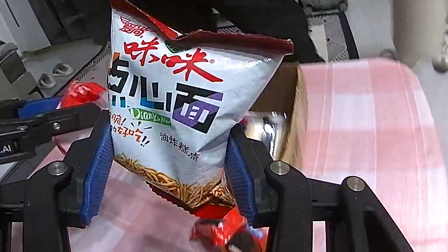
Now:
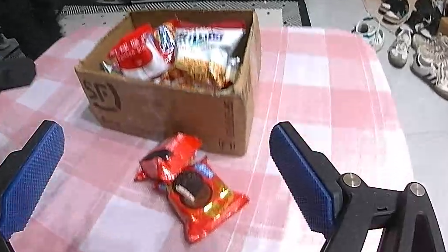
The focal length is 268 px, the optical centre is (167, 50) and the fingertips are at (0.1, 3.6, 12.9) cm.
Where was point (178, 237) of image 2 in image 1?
out of view
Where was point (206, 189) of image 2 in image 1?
[257, 248]
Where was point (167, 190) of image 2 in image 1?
[221, 250]
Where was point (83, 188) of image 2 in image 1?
[139, 244]
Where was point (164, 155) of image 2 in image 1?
[216, 220]
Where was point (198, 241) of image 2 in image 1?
out of view
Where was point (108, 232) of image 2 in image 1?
out of view
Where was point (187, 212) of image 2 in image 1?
out of view
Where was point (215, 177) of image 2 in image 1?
[264, 237]
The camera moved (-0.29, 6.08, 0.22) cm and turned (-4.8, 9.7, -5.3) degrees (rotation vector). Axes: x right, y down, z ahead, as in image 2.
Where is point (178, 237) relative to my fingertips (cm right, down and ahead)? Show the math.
Match in image 1: out of view, so can't triangulate
Depth by eye: about 23.3 cm
Right of the camera: about 1.2 cm
Down from the camera: about 19.9 cm
From the fingertips = (right, down, depth) - fingertips = (1.2, 19.9, 23.3) - (0.1, 3.6, 12.9) = (1.1, 16.3, 10.4) cm
Between the fingers? no
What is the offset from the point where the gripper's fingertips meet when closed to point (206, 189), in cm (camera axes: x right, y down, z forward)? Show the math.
Match in image 1: (257, 248)
Lens distortion: too large to triangulate
Depth by eye: about 24.8 cm
Right of the camera: about 4.1 cm
Down from the camera: about 14.5 cm
From the fingertips = (right, down, depth) - fingertips = (4.1, 14.5, 24.8) - (0.1, 3.6, 12.9) = (4.0, 10.9, 11.9) cm
Between the fingers? no
